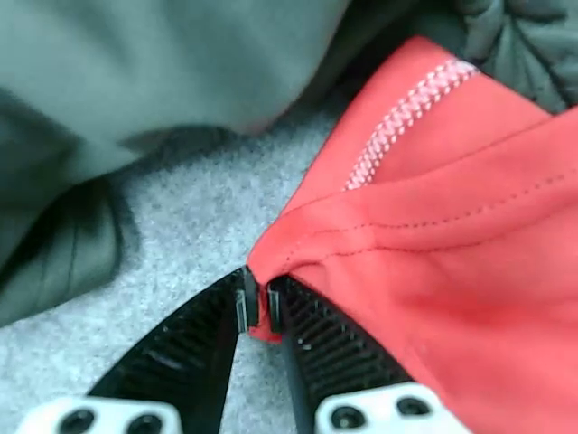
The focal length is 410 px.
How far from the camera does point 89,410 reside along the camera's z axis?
7.1 centimetres
